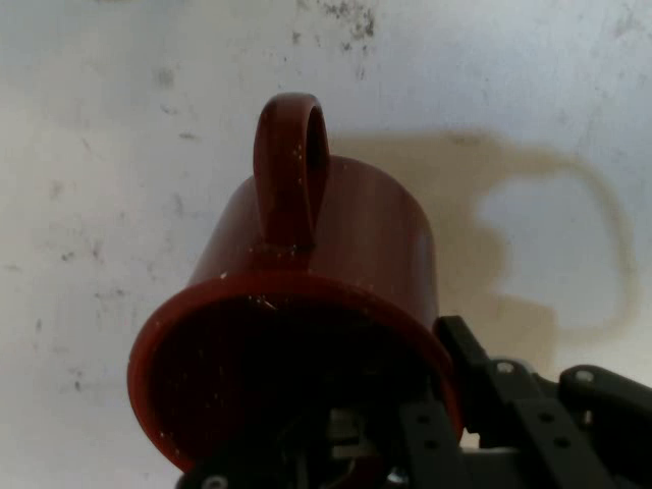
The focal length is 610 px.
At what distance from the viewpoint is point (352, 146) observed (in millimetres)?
230
